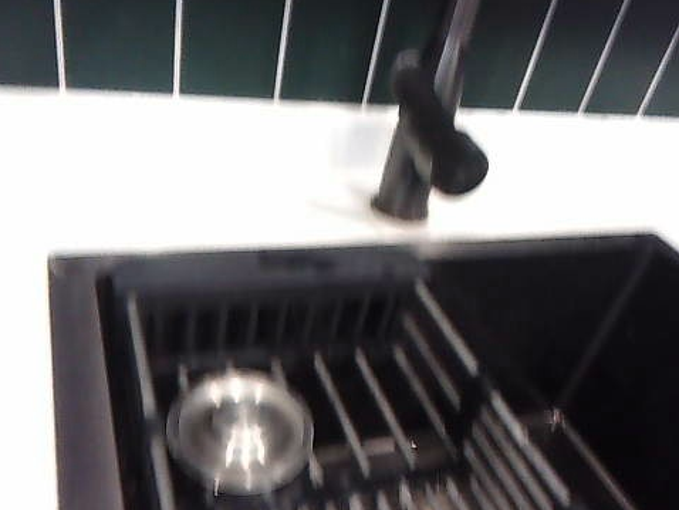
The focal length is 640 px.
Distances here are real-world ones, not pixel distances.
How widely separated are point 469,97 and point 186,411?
1.233 feet

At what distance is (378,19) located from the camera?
0.510 m

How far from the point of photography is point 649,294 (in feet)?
1.812

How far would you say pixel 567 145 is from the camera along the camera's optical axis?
2.108ft

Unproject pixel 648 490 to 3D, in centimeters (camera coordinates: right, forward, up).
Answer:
(26.8, 55.1, -20.4)

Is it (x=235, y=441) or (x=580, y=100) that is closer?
(x=235, y=441)

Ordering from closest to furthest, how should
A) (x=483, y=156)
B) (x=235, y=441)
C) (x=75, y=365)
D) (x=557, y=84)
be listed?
(x=75, y=365), (x=235, y=441), (x=483, y=156), (x=557, y=84)

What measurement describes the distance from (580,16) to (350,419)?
1.334 ft

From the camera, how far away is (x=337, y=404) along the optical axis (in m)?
0.423

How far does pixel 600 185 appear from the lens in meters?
0.662

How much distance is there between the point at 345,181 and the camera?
0.550 meters

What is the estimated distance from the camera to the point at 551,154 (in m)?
0.642

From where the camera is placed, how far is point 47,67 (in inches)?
17.57

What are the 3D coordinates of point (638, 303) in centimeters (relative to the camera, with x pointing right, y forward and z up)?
(26.1, 56.2, -4.2)

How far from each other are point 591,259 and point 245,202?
0.286m

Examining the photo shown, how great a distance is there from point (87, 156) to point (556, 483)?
1.249ft

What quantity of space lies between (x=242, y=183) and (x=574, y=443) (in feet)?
1.314

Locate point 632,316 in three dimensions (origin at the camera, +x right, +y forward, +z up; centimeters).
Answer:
(25.8, 56.7, -5.4)

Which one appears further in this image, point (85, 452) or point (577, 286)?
point (577, 286)

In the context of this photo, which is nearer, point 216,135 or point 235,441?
point 235,441

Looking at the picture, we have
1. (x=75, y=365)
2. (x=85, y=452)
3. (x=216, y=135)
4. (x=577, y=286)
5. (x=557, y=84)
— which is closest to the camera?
(x=85, y=452)

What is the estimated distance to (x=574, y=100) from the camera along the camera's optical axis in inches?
24.72

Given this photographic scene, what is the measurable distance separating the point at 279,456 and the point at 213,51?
0.964 feet
